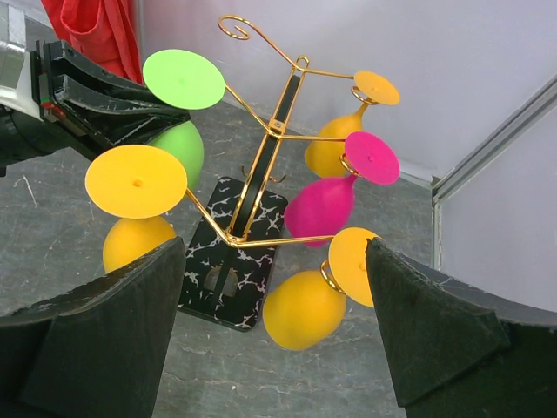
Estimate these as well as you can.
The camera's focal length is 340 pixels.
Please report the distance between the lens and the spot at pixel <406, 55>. I'd say 61.7 cm.
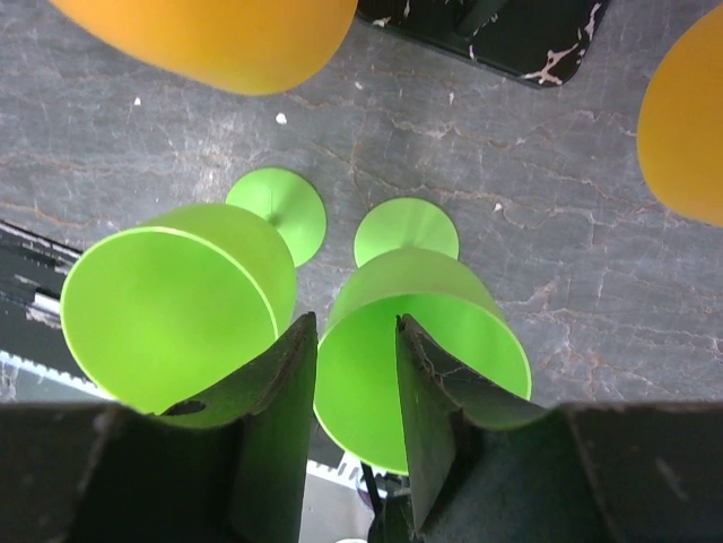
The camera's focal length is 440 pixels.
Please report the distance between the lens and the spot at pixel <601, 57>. I'd say 26.4 cm.
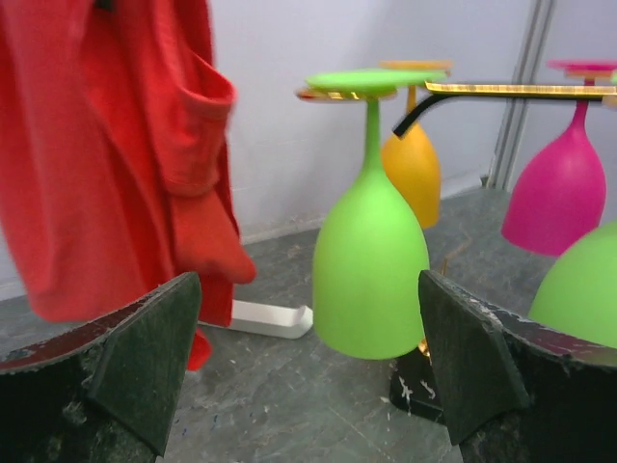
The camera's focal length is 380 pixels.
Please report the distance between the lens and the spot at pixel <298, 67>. I'd say 52.1 cm.
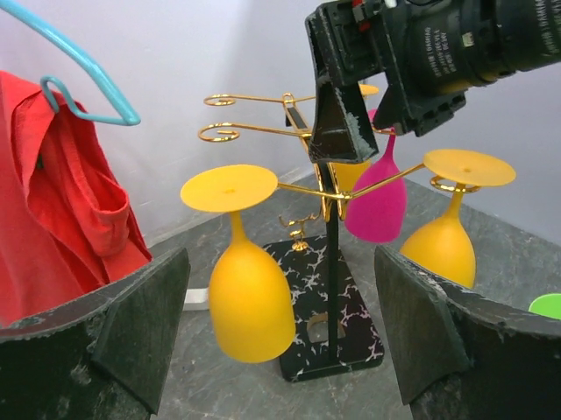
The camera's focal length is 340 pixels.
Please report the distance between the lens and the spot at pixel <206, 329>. I'd say 51.8 cm.
